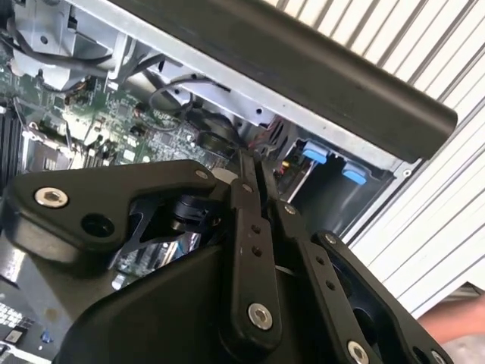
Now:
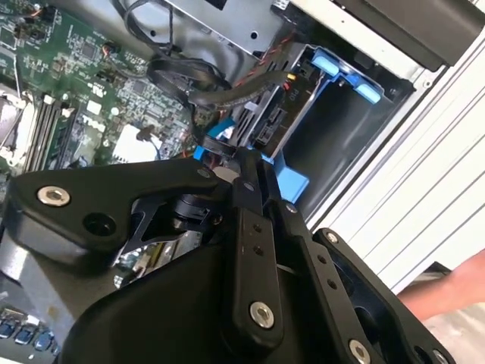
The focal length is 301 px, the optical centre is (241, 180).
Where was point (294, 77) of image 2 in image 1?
[287, 164]
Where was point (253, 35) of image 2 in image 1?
[258, 110]
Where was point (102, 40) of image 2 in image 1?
[134, 101]
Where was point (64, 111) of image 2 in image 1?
[104, 161]
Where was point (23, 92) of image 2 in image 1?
[72, 145]
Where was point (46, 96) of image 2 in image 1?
[90, 149]
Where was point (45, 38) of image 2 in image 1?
[88, 102]
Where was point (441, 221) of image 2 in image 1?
[461, 251]
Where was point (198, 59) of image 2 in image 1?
[216, 113]
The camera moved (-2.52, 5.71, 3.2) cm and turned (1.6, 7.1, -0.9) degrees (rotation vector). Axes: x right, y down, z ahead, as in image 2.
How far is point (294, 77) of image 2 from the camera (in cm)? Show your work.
Same point in image 1: (287, 164)
Lens distortion: small
Corrected for the turn = (287, 164) rotated by (-1.6, -7.1, 0.9) degrees = (249, 173)
Parallax in y = 173 - 77 = 96 px
Pixels from centre = 173 - 180 = -7 px
Depth = (focal length * move down - pixels from centre * move ahead) / parallax = (301 * 5.71 - (-7) * 3.2) / 96 = (1718.71 - (-22.4)) / 96 = 1741.11 / 96 = 18.1 cm
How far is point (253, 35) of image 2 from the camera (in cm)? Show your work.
Same point in image 1: (258, 110)
Lens distortion: small
Corrected for the turn = (258, 110) rotated by (-1.6, -7.1, 0.9) degrees = (222, 119)
Parallax in y = 119 - 35 = 84 px
Pixels from centre = 119 - 180 = -61 px
Depth = (focal length * move down - pixels from centre * move ahead) / parallax = (301 * 5.71 - (-61) * 3.2) / 84 = (1718.71 - (-195.2)) / 84 = 1913.91 / 84 = 22.8 cm
